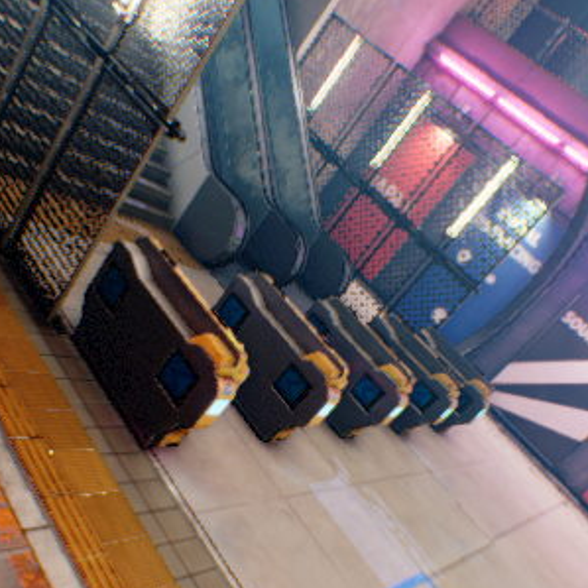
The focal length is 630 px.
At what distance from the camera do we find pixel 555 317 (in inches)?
633

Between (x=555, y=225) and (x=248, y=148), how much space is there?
26.5ft

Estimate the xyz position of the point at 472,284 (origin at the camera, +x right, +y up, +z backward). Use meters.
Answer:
(3.68, 0.09, -13.34)

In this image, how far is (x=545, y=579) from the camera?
393 inches

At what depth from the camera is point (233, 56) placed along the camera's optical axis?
14474 mm

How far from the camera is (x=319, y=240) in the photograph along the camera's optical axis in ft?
48.6

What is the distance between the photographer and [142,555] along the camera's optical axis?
16.0ft

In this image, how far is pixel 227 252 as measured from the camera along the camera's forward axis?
445 inches

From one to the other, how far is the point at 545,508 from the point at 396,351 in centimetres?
553

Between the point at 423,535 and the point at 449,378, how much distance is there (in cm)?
321

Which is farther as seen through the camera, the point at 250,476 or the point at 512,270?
the point at 512,270

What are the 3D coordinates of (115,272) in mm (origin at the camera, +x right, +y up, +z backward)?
(-1878, 177, -6680)

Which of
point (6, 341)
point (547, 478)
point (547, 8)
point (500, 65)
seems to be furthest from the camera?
point (547, 8)

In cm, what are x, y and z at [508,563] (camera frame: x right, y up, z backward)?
(342, -431, -952)

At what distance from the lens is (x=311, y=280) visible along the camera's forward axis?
14728 millimetres

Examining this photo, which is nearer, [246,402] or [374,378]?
[246,402]

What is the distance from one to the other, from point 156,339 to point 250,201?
7.76 meters

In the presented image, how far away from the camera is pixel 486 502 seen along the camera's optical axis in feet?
36.6

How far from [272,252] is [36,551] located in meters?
9.26

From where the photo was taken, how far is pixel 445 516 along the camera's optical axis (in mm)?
9441

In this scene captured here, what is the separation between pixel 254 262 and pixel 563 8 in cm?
2047

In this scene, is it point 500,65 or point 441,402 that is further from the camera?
point 500,65

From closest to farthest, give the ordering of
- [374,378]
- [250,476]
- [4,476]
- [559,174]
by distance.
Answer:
[4,476], [250,476], [374,378], [559,174]
